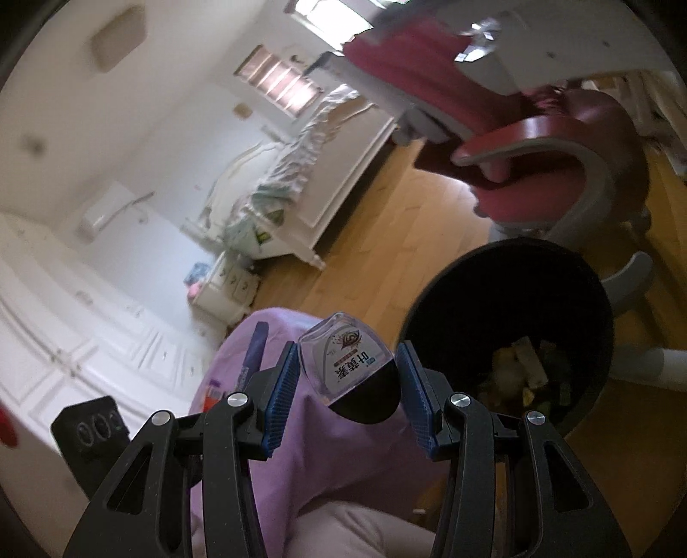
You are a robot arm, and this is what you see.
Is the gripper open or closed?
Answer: Partly open, gripping a small container
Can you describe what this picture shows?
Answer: A gripper holds a small clear and dark container with a printed label in a tilted view of a bedroom, with a black bin, a red chair, a purple cloth, a white bed and white cabinets around it.
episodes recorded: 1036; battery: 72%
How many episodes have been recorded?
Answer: 1036 episodes have been recorded.
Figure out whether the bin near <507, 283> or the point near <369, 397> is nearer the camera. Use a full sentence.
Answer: Measured from the camera, the closer of the point near <369, 397> and the bin near <507, 283> is the point near <369, 397>.
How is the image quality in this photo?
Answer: The photo is somewhat soft and hazy, with bright windows and darker areas near the floor.
